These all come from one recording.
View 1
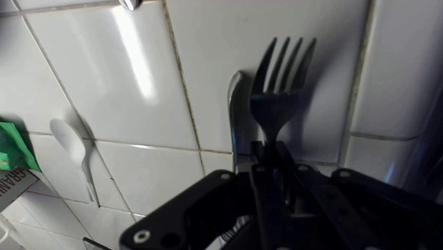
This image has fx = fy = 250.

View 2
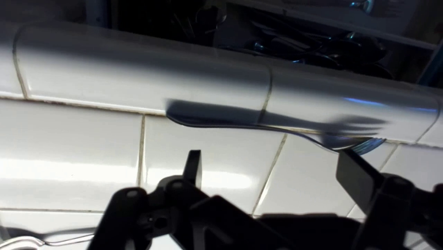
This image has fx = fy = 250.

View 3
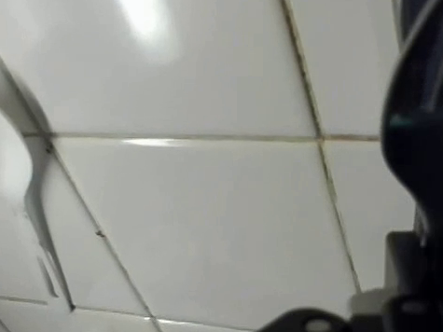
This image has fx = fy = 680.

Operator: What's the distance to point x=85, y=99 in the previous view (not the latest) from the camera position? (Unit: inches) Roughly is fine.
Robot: 7 inches
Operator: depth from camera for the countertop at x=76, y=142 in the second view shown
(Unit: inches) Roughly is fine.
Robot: 7 inches
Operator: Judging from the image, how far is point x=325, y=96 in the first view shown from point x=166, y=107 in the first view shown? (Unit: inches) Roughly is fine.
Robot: 4 inches
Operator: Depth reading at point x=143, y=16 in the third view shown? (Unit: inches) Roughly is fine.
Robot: 8 inches
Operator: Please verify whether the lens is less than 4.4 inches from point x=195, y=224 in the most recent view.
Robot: no
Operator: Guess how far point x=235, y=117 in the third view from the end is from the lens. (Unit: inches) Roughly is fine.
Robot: 7 inches
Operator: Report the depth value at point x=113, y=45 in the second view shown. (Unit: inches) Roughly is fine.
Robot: 6 inches
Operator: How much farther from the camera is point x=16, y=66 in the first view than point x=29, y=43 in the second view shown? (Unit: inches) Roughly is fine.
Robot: 2 inches
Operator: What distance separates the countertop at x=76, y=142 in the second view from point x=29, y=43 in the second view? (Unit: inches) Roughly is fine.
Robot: 3 inches
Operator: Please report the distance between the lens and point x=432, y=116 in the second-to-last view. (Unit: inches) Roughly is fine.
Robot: 8 inches
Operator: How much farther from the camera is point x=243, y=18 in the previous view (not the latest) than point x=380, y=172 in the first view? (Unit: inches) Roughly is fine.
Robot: 6 inches
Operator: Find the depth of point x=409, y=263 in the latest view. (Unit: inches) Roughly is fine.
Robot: 6 inches
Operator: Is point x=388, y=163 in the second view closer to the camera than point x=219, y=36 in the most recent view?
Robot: no
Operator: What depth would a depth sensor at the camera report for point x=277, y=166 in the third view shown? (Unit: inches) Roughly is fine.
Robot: 9 inches
